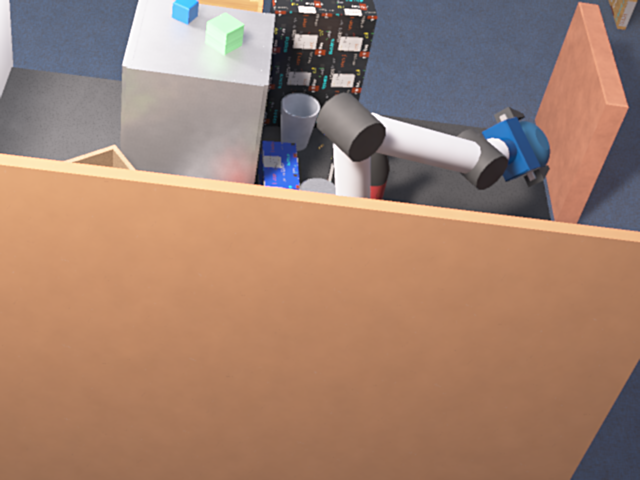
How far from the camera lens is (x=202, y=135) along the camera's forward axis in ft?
6.139

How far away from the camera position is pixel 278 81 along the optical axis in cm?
213.8

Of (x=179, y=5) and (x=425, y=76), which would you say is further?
(x=425, y=76)

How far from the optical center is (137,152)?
1902 millimetres

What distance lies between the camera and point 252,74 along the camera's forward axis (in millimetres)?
1811

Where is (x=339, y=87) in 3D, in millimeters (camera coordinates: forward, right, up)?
(2168, 39, 304)

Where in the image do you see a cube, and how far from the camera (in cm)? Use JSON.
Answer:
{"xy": [224, 33], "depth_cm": 180.7}

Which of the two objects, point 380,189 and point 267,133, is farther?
point 267,133

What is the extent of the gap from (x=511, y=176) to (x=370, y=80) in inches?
81.73

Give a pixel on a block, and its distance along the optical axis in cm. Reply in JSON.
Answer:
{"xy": [185, 10], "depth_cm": 186.2}

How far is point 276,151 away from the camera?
2052 mm

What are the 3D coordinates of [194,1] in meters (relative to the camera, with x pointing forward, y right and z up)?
(1.876, -0.217, 0.412)

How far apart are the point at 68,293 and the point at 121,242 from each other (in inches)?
5.52

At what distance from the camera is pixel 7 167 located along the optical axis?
140.4 centimetres

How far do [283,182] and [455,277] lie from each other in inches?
21.57

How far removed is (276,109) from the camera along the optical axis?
2188 mm

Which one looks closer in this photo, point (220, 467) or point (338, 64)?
point (220, 467)

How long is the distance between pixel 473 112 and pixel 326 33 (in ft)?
6.254

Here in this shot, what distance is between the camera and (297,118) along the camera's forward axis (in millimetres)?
2105
